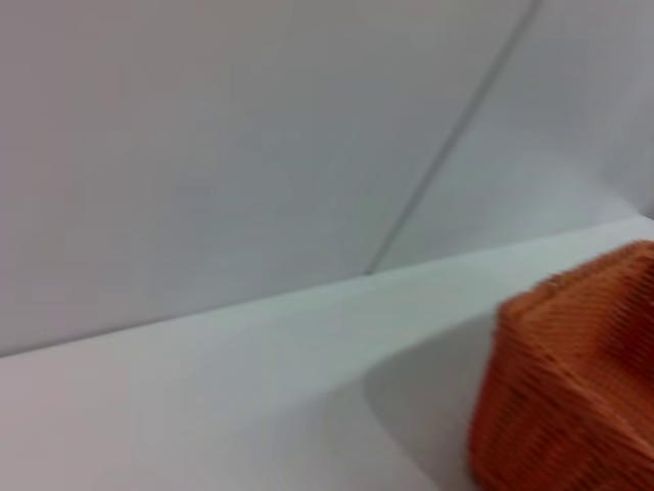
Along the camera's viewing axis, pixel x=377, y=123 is 13.6 in out.
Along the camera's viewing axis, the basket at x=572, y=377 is 10.8 in out.
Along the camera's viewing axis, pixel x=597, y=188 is 26.0 in out.
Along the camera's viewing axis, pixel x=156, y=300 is 13.0 in out.
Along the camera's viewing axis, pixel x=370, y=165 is 14.5 in out.
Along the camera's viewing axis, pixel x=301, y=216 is 14.2 in out.
